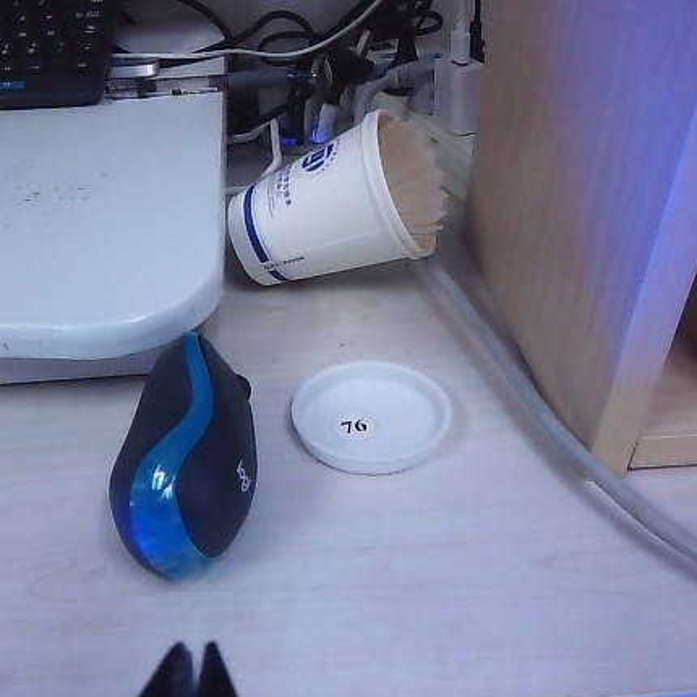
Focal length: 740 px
Seen from the wrist camera, the mouse is offset from the fingertips by 2.2 centimeters left.
Measured at the fingertips, my distance to the tipped paper cup is 28.7 centimeters.
Depth-wise, along the approach, the mouse lies in front of the fingers by 12.8 centimeters.
With respect to the gripper tips, the lateral displacement of the white lid is 5.0 centimeters right.
Along where the gripper points, the separation between its tips and the white lid is 20.2 centimeters.
